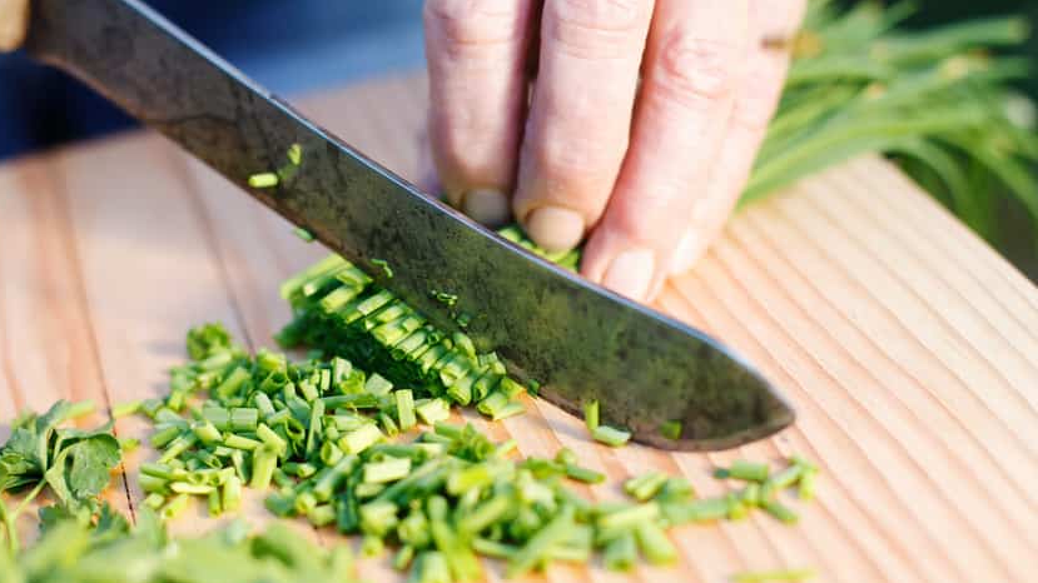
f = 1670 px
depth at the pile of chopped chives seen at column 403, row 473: 288 millimeters.
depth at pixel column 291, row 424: 302 millimeters.
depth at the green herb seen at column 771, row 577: 273 millimeters.
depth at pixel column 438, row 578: 274 millimeters.
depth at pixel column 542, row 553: 274 millimeters.
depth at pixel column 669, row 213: 323 millimeters.
